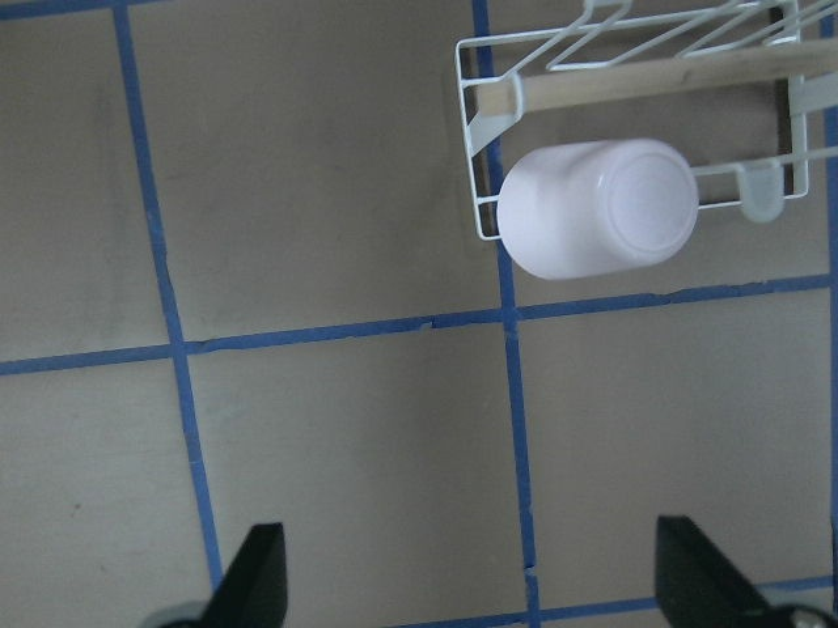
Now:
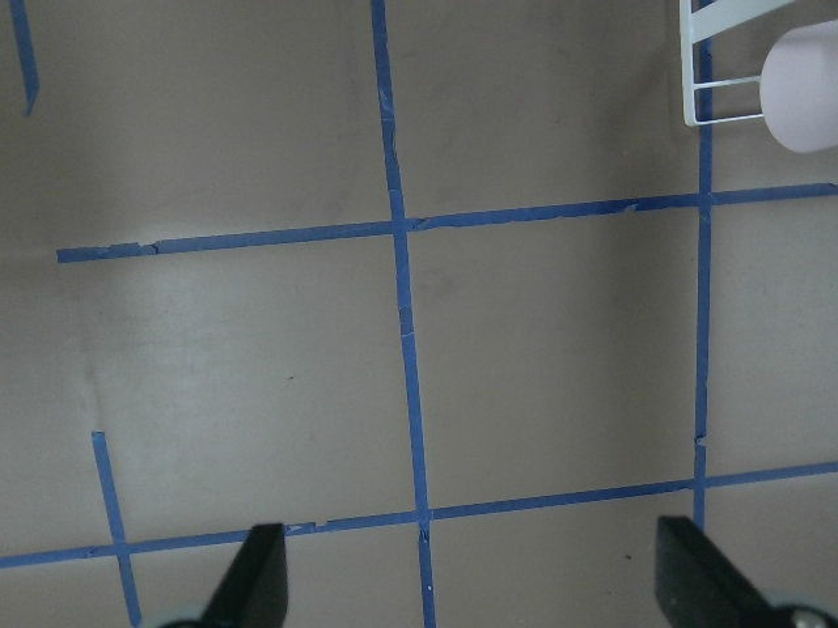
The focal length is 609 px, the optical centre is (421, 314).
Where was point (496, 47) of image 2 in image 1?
[268, 166]
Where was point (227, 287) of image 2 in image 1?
[2, 416]
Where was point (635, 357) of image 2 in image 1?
[447, 482]
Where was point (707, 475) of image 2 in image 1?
[542, 608]
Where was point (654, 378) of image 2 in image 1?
[470, 504]
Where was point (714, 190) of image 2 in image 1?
[518, 305]
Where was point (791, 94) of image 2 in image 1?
[524, 228]
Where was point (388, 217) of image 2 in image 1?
[165, 341]
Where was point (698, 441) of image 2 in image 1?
[528, 572]
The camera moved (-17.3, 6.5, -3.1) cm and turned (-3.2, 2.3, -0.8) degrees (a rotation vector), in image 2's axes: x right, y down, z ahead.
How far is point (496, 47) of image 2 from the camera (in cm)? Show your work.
Match in image 1: (268, 166)
Lens distortion: small
With the camera's turn undone = (268, 166) rotated by (3.2, -2.3, 0.8) degrees = (242, 125)
Disparity in x = 242 − 496 = -254 px
Pixels from centre = 242 − 421 = -179 px
Depth = (focal length × move right − pixels from centre × move ahead) / disparity = (609 × (-17.3) − (-179) × (-3.1)) / (-254) = (-10535.7 − 554.9) / (-254) = -11090.6 / (-254) = 43.7 cm
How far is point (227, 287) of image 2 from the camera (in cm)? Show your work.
Match in image 1: (2, 416)
Lens distortion: small
With the camera's turn undone = (2, 416) rotated by (3.2, -2.3, 0.8) degrees = (-33, 378)
Disparity in x = -33 − 227 = -260 px
Pixels from centre = -33 − 421 = -454 px
Depth = (focal length × move right − pixels from centre × move ahead) / disparity = (609 × (-17.3) − (-454) × (-3.1)) / (-260) = (-10535.7 − 1407.4) / (-260) = -11943.1 / (-260) = 45.9 cm
